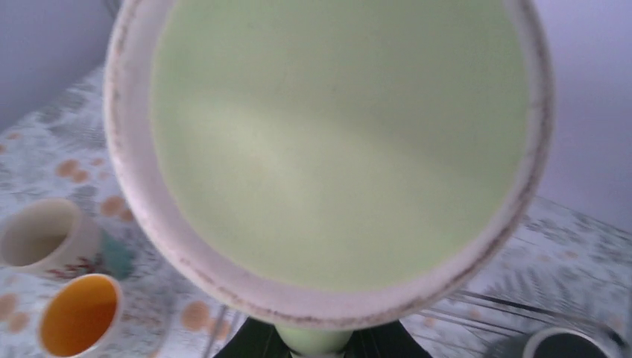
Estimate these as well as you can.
Q: Tell me the distance from the viewpoint to point (63,33).
a: 29 inches b: 46 inches
A: a
Q: Tell me the distance from the viewpoint to point (21,124).
a: 13 inches b: 27 inches
A: b
Q: Tell me the distance from the viewpoint to point (421,126). A rough figure will do.
A: 2 inches
